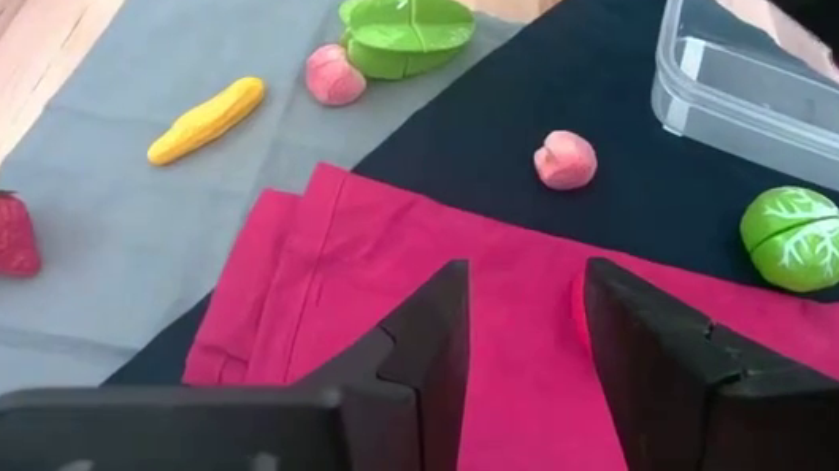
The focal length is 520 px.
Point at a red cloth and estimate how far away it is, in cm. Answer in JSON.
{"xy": [494, 298], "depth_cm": 23.1}
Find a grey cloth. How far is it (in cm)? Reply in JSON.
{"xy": [114, 257], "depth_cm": 22.1}
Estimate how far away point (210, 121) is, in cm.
25.0
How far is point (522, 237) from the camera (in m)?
0.248
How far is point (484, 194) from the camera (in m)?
0.260
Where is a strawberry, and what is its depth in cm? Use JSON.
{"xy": [2, 232], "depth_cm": 20.0}
